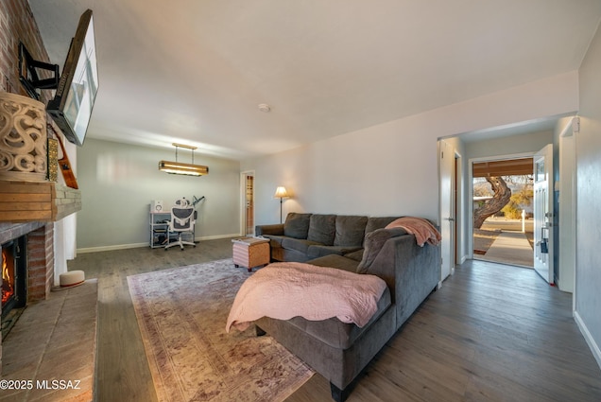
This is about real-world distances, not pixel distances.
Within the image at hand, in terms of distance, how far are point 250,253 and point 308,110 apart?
7.35 ft

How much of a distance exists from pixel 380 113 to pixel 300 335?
285 cm

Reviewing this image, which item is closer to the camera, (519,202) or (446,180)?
(446,180)

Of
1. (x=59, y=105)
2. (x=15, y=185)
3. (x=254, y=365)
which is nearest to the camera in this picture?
(x=15, y=185)

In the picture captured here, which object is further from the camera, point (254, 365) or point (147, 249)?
point (147, 249)

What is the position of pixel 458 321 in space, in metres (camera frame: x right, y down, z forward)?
(1.51, 1.15, 2.01)

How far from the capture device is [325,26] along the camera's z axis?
1489mm

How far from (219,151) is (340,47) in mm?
4381

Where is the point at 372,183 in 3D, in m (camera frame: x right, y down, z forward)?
(1.18, -0.28, 3.43)

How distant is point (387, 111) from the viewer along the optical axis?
286cm

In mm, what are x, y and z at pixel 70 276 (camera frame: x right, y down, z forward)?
(-2160, 710, 1977)

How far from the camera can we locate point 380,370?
1.43m

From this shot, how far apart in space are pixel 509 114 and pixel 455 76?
81 centimetres

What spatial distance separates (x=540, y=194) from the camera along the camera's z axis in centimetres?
337

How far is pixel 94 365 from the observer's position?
108 centimetres

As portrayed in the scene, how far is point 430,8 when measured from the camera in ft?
4.39

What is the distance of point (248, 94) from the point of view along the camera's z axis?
8.00 feet

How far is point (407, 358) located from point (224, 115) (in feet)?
11.2

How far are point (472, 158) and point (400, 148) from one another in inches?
83.4

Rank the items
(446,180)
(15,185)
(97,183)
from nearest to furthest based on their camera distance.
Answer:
(15,185)
(446,180)
(97,183)

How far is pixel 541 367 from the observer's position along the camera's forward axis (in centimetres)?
145

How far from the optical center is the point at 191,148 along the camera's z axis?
5.12m

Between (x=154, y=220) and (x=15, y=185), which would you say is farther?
(x=154, y=220)
